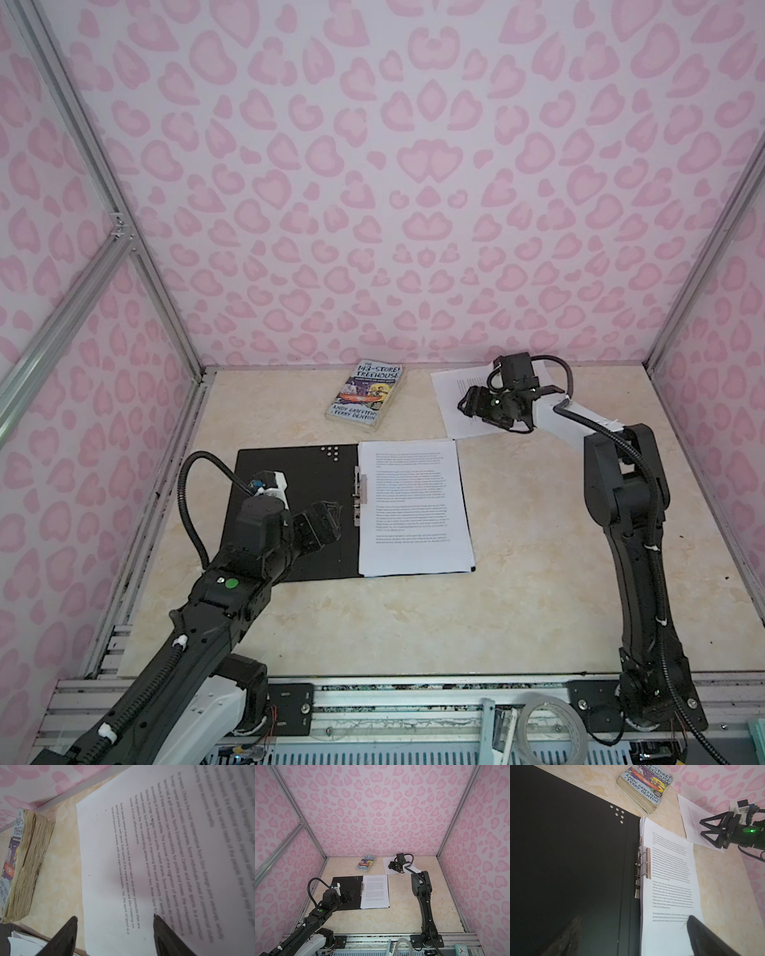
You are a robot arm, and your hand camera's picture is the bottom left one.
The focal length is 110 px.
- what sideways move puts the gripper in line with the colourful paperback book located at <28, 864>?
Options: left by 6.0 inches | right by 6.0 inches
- left by 6.0 inches
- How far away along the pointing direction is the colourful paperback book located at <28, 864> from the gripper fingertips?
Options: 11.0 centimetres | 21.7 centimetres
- 11.0 centimetres
